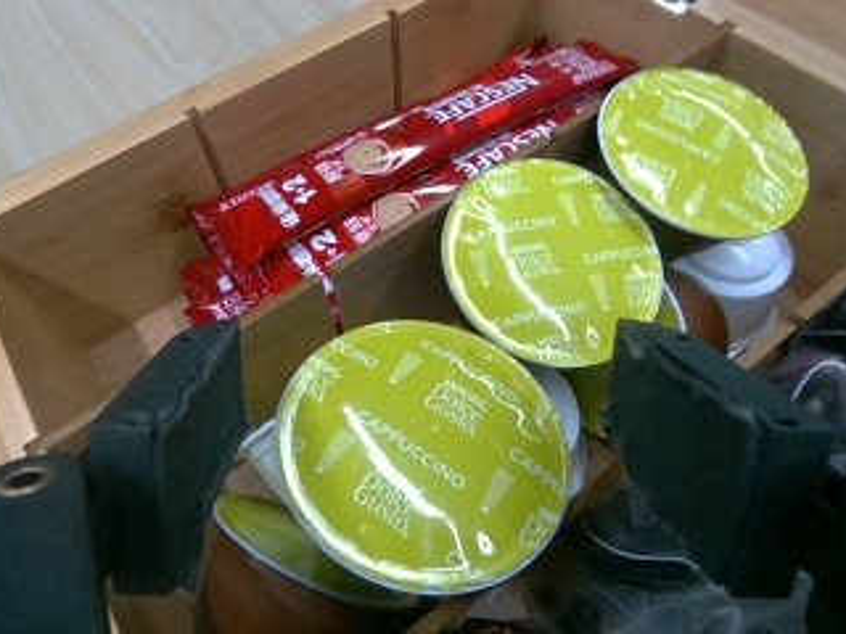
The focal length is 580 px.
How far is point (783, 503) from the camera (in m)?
0.062
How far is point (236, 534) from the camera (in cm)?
11.9
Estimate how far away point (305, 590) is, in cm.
11.4
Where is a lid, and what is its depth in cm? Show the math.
Pixel: (424, 455)
Endpoints: (283, 480), (562, 434)
Size in the image = √((562 - 283)² + (480 - 434)²) = 283 px
Actual size ≈ 4.4 cm
Distance = focal length · actual size / size in the image = 580 · 4.4 / 283 = 9.0 cm
